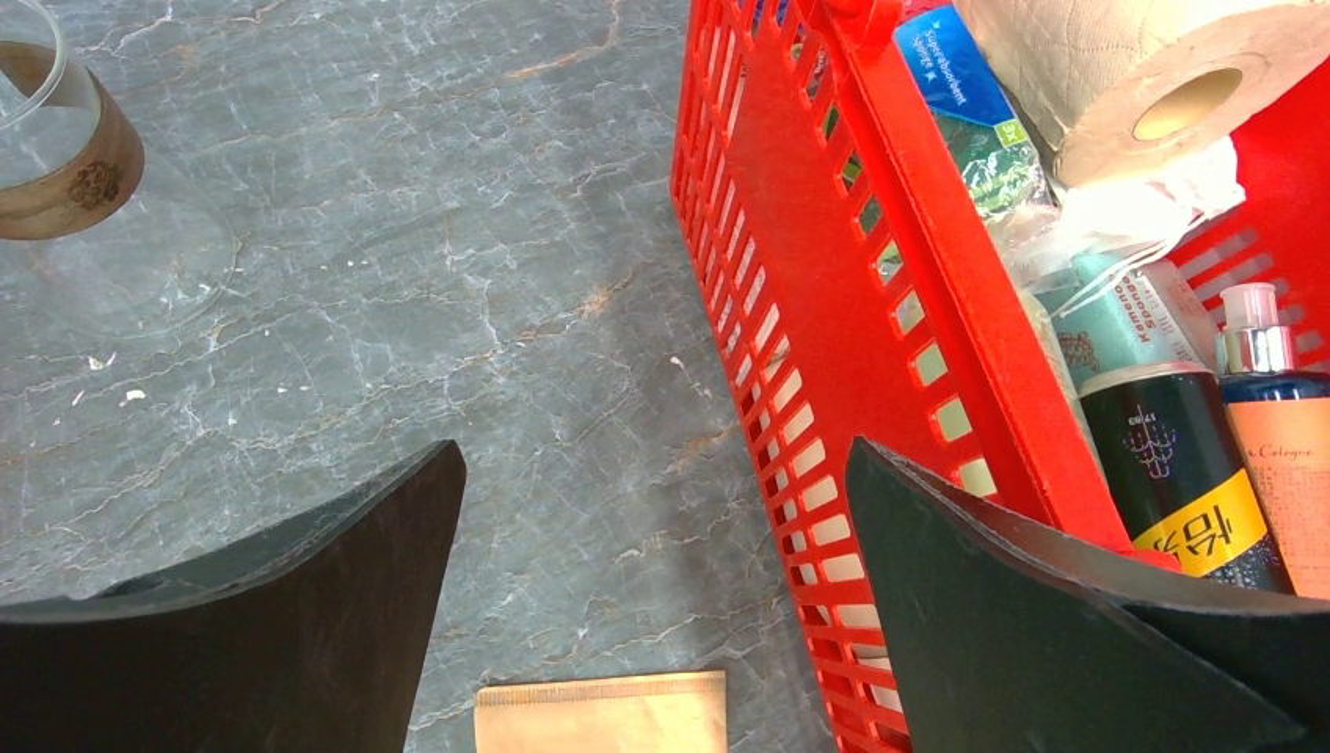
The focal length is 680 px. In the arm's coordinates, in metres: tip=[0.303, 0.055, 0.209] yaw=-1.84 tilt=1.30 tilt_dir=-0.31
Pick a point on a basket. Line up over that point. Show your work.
Basket: at (814, 181)
Spot straight below the gripper: (591, 574)
Gap right in the image ≈ 0.056 m
Gap up in the image ≈ 0.099 m
Image right, in the arm's axes = (cos(yaw), sin(yaw)) = (cos(-1.84), sin(-1.84)) = (-0.266, -0.964)
Image up, in the arm's axes = (-sin(yaw), cos(yaw)) = (0.964, -0.266)
Move = gap right × image right + gap up × image up = 0.056 × (-0.266, -0.964) + 0.099 × (0.964, -0.266) = (0.081, -0.080) m
New position = tip + move = (0.303, 0.055) + (0.081, -0.080) = (0.384, -0.025) m
Length of the move = √(0.081² + (-0.080)²) = 0.114 m
Lined up before moving (within 0.02 m)? 0.114 ≥ 0.02, so no
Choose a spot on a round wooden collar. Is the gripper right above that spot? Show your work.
Round wooden collar: at (61, 203)
Spot straight below the gripper: (591, 574)
Gap right in the image ≈ -0.212 m
Gap up in the image ≈ 0.120 m
Image right, in the arm's axes = (cos(yaw), sin(yaw)) = (cos(-1.84), sin(-1.84)) = (-0.266, -0.964)
Image up, in the arm's axes = (-sin(yaw), cos(yaw)) = (0.964, -0.266)
Move = gap right × image right + gap up × image up = -0.212 × (-0.266, -0.964) + 0.120 × (0.964, -0.266) = (0.172, 0.172) m
New position = tip + move = (0.303, 0.055) + (0.172, 0.172) = (0.475, 0.227) m
Length of the move = √(0.172² + 0.172²) = 0.243 m
Lined up (within 0.02 m)? 0.243 ≥ 0.02, so no
